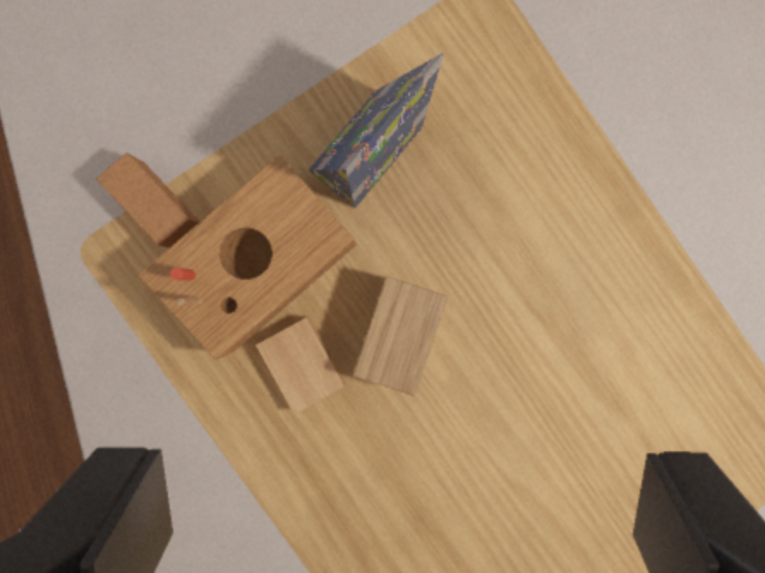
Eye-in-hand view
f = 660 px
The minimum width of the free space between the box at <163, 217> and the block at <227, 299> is 0.4 inches.
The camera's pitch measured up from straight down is 1 degree.
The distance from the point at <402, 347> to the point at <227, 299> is 4.7 inches.
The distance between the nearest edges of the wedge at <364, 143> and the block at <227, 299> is 0.4 inches.
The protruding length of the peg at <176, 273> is 1.1 inches.
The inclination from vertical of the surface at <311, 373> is 90 degrees.
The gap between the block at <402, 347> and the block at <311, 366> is 0.5 inches.
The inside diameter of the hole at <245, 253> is 1.3 inches.
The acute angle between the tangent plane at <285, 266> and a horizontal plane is 0 degrees.
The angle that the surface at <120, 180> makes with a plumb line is 90 degrees.
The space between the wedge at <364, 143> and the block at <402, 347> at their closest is 2.2 inches.
